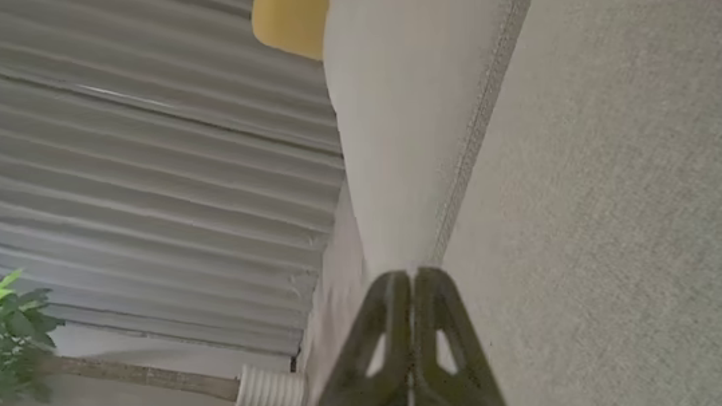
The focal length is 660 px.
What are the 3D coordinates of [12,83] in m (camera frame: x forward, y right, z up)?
(3.585, -1.804, 0.615)

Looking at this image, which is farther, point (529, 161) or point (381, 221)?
point (381, 221)

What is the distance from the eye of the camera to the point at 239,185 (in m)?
3.852

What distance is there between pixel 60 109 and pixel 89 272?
951 mm

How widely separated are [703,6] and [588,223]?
82mm

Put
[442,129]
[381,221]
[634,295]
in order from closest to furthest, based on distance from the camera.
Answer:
1. [634,295]
2. [442,129]
3. [381,221]

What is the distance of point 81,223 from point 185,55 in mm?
1134

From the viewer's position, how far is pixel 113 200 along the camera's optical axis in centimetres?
382.3

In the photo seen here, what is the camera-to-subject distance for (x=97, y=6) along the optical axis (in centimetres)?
349.7

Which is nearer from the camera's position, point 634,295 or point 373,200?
point 634,295

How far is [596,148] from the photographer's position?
24.7cm

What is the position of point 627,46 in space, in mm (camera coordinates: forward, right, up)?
(244, 100, 59)

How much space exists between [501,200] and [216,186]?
142.70 inches

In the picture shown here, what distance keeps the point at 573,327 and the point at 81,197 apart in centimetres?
392.8

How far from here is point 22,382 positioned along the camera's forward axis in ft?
10.630

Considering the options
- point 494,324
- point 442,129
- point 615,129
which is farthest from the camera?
point 442,129

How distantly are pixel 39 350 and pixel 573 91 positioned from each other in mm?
3575

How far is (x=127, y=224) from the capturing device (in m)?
3.871

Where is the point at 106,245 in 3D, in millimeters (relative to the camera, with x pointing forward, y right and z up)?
(3902, -1458, -252)

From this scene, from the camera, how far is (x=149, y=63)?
360.8cm

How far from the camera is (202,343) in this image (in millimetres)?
4127

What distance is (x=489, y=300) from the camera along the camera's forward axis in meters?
0.313

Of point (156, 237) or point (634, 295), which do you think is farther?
point (156, 237)
